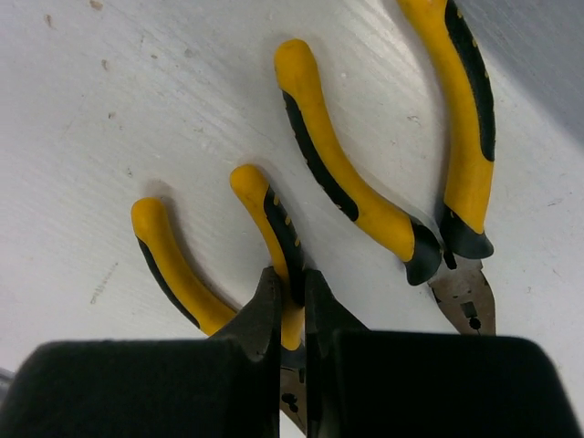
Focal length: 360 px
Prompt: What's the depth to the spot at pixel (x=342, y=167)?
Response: 11.2 centimetres

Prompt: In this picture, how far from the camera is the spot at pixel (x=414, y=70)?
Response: 10.8 centimetres

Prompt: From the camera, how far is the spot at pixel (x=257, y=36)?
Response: 10.4 centimetres

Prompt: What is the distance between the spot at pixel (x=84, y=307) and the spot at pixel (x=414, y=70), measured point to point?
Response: 16.4 centimetres

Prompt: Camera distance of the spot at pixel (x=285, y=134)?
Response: 11.9 centimetres

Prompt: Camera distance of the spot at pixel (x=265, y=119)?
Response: 11.7 centimetres

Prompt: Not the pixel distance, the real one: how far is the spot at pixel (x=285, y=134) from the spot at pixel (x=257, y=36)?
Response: 3.0 centimetres

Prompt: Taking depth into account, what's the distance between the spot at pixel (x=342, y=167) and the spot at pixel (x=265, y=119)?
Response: 2.9 centimetres

